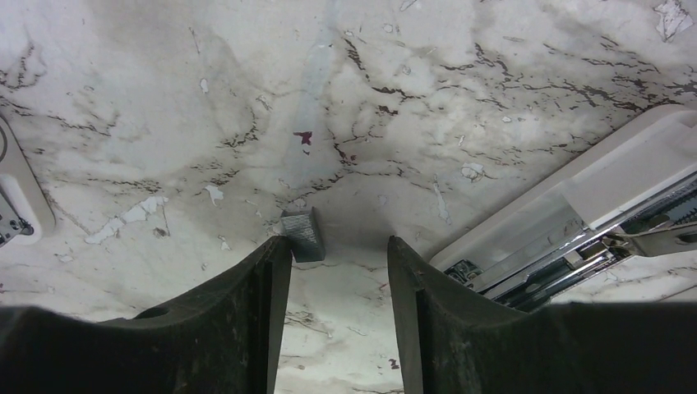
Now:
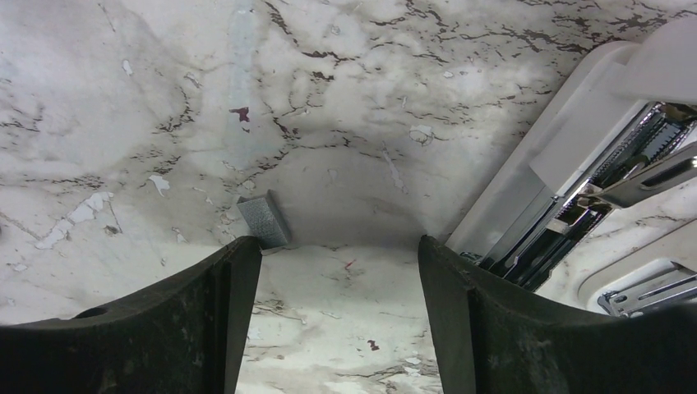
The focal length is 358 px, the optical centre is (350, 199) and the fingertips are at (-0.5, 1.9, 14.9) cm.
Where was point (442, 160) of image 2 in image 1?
[488, 197]
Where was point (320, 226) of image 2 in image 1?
[362, 247]
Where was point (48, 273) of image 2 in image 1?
[92, 267]
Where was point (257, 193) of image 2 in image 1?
[304, 210]
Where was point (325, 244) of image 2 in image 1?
[363, 264]
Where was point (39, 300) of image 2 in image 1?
[77, 291]
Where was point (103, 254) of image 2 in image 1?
[147, 253]
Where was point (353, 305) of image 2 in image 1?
[380, 324]
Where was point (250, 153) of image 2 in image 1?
[306, 173]
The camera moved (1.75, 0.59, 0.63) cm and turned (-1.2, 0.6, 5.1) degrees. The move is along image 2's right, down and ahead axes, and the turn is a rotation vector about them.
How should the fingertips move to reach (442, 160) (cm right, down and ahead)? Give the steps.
In image 1: (488, 197)
Lens distortion: small
Corrected for the turn = (488, 197) rotated by (1.2, -0.6, -5.1) degrees = (483, 177)
Disparity in x = 483 - 442 = 41 px
Pixels from centre = 483 - 350 = 133 px
Depth = (focal length · move right - pixels from centre · move ahead) / disparity = (358 · 1.75 - 133 · 0.63) / 41 = (626.5 - 83.79) / 41 = 542.71 / 41 = 13.2 cm
Right of the camera = (x - centre x) · depth / focal length = (442 - 350) · 13.2 / 358 = 3.4 cm
Down from the camera = (y - centre y) · depth / focal length = (160 - 199) · 13.2 / 358 = -1.4 cm
Offset = (right, down, depth) - fingertips = (3.4, -1.4, 13.2) - (-0.5, 1.9, 14.9) = (3.9, -3.3, -1.7) cm
Between the fingers? no
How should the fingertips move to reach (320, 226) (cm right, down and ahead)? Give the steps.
In image 1: (362, 247)
Lens distortion: small
Corrected for the turn = (362, 247) rotated by (1.2, -0.6, -5.1) degrees = (362, 238)
Disparity in x = 362 - 320 = 42 px
Pixels from centre = 362 - 350 = 12 px
Depth = (focal length · move right - pixels from centre · move ahead) / disparity = (358 · 1.75 - 12 · 0.63) / 42 = (626.5 - 7.56) / 42 = 618.94 / 42 = 14.7 cm
Right of the camera = (x - centre x) · depth / focal length = (320 - 350) · 14.7 / 358 = -1.2 cm
Down from the camera = (y - centre y) · depth / focal length = (226 - 199) · 14.7 / 358 = 1.1 cm
Offset = (right, down, depth) - fingertips = (-1.2, 1.1, 14.7) - (-0.5, 1.9, 14.9) = (-0.7, -0.8, -0.2) cm
Between the fingers? yes
